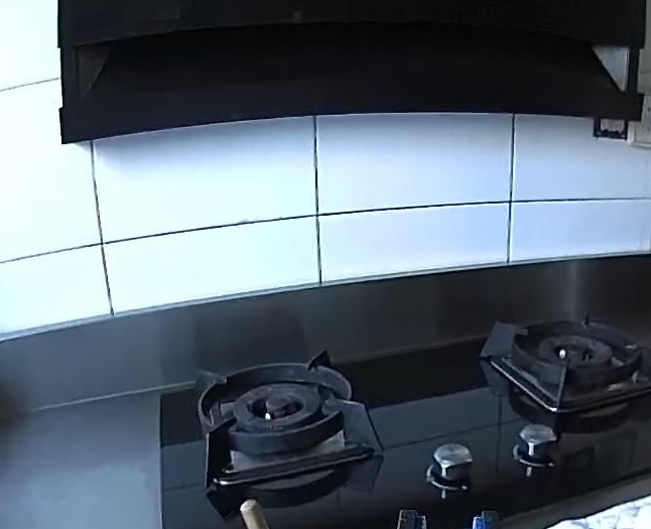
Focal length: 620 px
Give me the range from the camera to point column 473, row 233. No need to be exact.
Answer: 1019 millimetres
Please tell me the depth of point column 592, row 28 as seen from the camera. No need to be exact.
Answer: 880 millimetres
Point column 540, row 170 and point column 473, row 233: distance? No need to be exact.
Answer: 163 millimetres
Point column 642, row 509 and point column 220, row 270: distance? No need to be exact.
Answer: 671 millimetres
